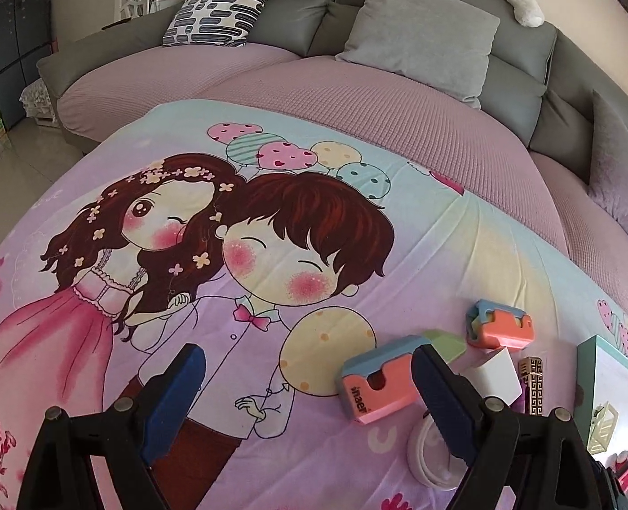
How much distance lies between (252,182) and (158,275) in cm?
11.9

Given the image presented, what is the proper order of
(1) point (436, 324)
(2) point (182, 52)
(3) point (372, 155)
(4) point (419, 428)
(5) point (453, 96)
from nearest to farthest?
(4) point (419, 428) < (1) point (436, 324) < (3) point (372, 155) < (5) point (453, 96) < (2) point (182, 52)

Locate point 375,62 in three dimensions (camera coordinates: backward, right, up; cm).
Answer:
(-57.5, 16.1, 50.0)

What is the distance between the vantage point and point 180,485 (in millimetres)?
104

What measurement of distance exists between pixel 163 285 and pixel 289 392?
0.386 feet

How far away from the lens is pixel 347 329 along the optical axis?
0.18 meters

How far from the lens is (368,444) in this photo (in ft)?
0.46

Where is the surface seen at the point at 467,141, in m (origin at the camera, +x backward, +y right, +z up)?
(-0.411, 0.276, 0.207)

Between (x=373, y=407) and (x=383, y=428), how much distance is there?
2.6cm

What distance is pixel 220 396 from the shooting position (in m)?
0.14

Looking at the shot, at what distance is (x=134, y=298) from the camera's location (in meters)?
0.17

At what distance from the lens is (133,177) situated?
233mm

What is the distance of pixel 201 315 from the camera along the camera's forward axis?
0.17 meters

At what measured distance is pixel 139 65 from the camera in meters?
0.57

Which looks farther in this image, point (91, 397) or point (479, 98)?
point (479, 98)

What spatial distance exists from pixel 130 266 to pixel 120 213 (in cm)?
6.3

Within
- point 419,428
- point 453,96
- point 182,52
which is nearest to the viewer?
point 419,428

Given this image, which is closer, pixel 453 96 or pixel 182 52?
pixel 453 96

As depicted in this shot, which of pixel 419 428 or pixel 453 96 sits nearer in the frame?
pixel 419 428

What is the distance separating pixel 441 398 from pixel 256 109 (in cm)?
41.0

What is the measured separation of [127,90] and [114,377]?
0.70 metres

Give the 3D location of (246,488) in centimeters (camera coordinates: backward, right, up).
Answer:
(-11.2, -3.8, -13.3)

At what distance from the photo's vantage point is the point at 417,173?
30.9 cm
